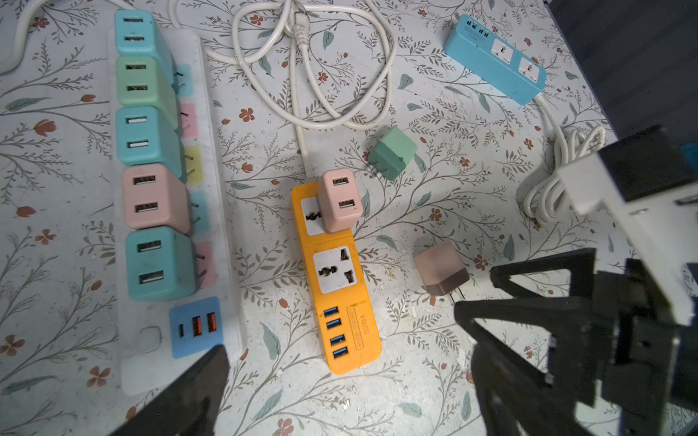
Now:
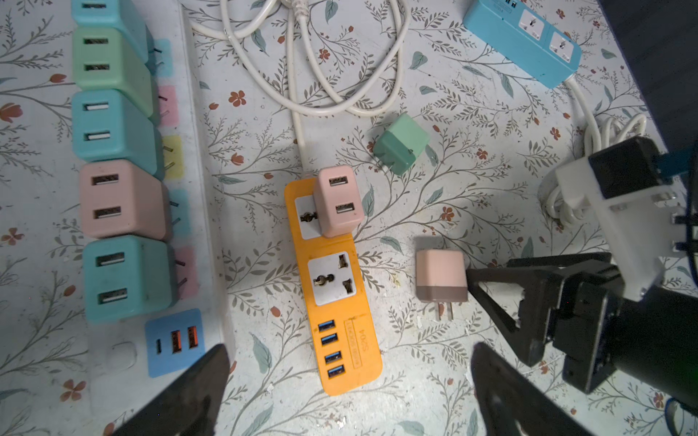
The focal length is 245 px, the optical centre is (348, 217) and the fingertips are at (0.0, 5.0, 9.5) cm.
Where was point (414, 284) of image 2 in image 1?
[408, 277]
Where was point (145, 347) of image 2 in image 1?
[170, 331]
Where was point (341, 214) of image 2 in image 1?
[343, 209]
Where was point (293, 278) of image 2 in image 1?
[299, 273]
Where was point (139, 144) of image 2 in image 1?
[170, 152]
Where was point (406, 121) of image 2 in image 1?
[397, 133]
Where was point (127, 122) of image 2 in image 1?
[161, 133]
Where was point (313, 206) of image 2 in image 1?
[317, 206]
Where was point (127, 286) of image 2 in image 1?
[163, 269]
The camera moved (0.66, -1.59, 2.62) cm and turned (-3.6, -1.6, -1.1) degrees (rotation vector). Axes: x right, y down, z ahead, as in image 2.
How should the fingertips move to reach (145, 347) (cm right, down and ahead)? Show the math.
Match in image 1: (170, 331)
Lens distortion: small
With the camera's turn undone = (170, 331) rotated by (3.6, 1.6, 1.1) degrees = (183, 308)
Shift in y = 308 - 347 = -39 px
Pixels from centre = 308 - 217 = 91 px
Depth = (focal length * move down - pixels from centre * move ahead) / shift = (245 * (-1.59) - 91 * 2.62) / (-39) = (-389.55 - 238.42) / (-39) = -627.97 / (-39) = 16.1 cm
Right of the camera: about -13.4 cm
Down from the camera: about 8.0 cm
Offset = (right, down, depth) - fingertips = (-13.4, 8.0, 16.1) - (0.0, 5.0, 9.5) = (-13.4, 3.0, 6.6) cm
If I closed now, would that point be between the fingertips? no
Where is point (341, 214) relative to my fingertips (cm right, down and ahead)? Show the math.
Match in image 1: (343, 209)
Lens distortion: small
With the camera's turn undone = (343, 209) rotated by (3.6, 1.6, 1.1) degrees = (350, 194)
Shift in y = 194 - 214 = -20 px
Pixels from centre = 194 - 217 = -23 px
Depth = (focal length * move down - pixels from centre * move ahead) / shift = (245 * (-1.59) - (-23) * 2.62) / (-20) = (-389.55 - (-60.26)) / (-20) = -329.29 / (-20) = 16.5 cm
Right of the camera = (x - centre x) * depth / focal length = (341 - 348) * 16.5 / 245 = -0.5 cm
Down from the camera = (y - centre y) * depth / focal length = (214 - 217) * 16.5 / 245 = -0.2 cm
Offset = (right, down, depth) - fingertips = (-0.5, -0.2, 16.5) - (0.0, 5.0, 9.5) = (-0.5, -5.2, 7.0) cm
If I closed now, would that point be between the fingertips? no
